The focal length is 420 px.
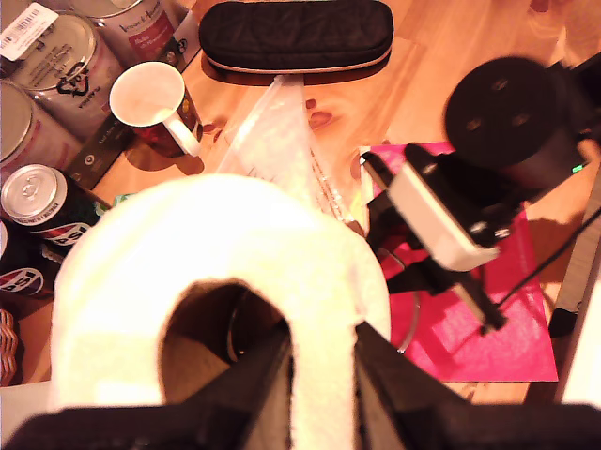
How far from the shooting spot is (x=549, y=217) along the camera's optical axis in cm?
44.7

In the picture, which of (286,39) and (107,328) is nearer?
(107,328)

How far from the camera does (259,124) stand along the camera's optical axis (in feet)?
1.698

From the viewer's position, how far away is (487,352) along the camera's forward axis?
40.9cm

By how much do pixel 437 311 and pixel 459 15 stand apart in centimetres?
38.2

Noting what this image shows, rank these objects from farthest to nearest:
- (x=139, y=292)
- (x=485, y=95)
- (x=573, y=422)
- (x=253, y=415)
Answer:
1. (x=485, y=95)
2. (x=139, y=292)
3. (x=253, y=415)
4. (x=573, y=422)

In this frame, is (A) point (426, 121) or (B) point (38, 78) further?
(A) point (426, 121)

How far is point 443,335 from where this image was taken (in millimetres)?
418

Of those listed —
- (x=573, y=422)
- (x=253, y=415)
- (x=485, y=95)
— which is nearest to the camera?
(x=573, y=422)

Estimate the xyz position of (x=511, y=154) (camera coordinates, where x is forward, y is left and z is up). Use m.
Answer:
(0.223, -0.107, 0.040)

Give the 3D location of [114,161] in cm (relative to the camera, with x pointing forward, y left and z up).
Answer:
(52.6, 23.8, 8.4)

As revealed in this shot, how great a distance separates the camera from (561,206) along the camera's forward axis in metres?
0.450

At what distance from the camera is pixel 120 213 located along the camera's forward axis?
0.357ft

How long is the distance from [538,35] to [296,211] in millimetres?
557

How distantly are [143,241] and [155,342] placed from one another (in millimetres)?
24

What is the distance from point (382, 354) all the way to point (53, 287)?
464mm

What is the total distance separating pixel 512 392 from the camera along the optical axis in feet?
1.302

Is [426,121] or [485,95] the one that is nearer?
[485,95]

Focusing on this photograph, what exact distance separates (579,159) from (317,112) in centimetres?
31.9

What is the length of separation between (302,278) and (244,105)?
0.472m

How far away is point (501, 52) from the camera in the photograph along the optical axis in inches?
20.54

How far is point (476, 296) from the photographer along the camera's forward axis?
309mm

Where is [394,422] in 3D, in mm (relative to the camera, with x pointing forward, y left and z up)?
(77, -16, -35)
